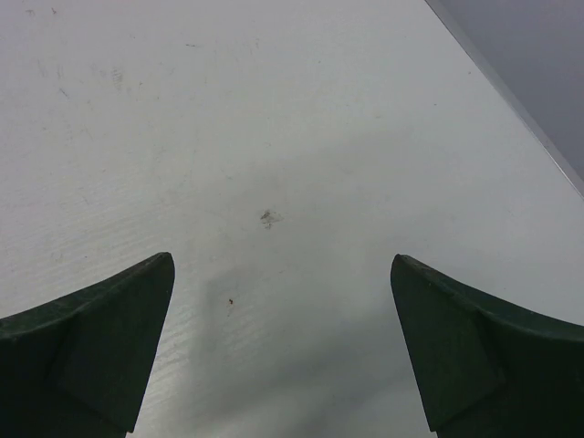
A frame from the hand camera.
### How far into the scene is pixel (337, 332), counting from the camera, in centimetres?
Approximately 18.6 cm

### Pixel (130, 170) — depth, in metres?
Approximately 0.214 m

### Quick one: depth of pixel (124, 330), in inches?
Approximately 4.1 in

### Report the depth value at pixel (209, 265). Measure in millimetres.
Approximately 196 mm

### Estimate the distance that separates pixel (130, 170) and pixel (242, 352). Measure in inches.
Approximately 4.9 in

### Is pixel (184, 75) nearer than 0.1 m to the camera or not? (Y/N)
N

